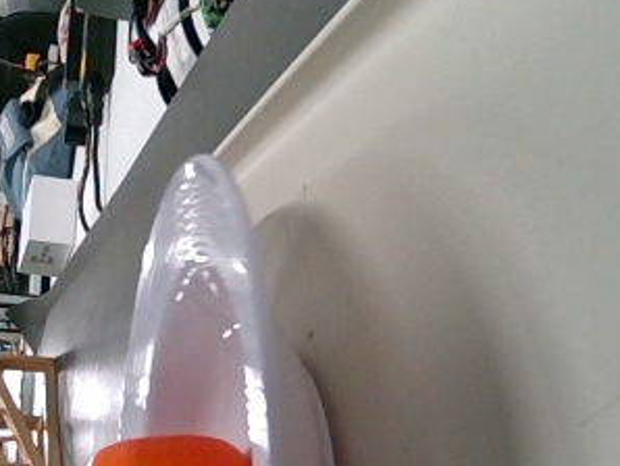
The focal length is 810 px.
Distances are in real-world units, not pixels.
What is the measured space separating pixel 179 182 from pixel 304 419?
0.277ft

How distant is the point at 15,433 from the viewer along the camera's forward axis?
0.917 m

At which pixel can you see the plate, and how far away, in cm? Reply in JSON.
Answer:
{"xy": [213, 319], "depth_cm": 28.2}

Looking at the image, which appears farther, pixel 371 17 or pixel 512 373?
pixel 371 17

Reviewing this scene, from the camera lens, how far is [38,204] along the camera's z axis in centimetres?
107.5

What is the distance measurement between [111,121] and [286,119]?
0.599 m

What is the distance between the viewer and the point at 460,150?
6.97 inches

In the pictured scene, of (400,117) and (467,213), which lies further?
(400,117)

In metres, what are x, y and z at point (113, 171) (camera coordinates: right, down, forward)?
(-0.191, -0.059, 0.780)

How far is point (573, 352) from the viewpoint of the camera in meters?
0.135

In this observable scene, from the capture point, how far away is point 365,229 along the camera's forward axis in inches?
8.47

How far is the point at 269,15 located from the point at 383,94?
138 mm

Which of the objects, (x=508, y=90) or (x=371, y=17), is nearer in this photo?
(x=508, y=90)

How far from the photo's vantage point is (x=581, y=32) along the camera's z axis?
0.147 m

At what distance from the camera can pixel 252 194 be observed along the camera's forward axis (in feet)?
1.013

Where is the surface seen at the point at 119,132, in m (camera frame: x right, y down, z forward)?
(-0.181, -0.095, 0.765)

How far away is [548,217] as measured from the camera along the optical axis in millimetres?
146
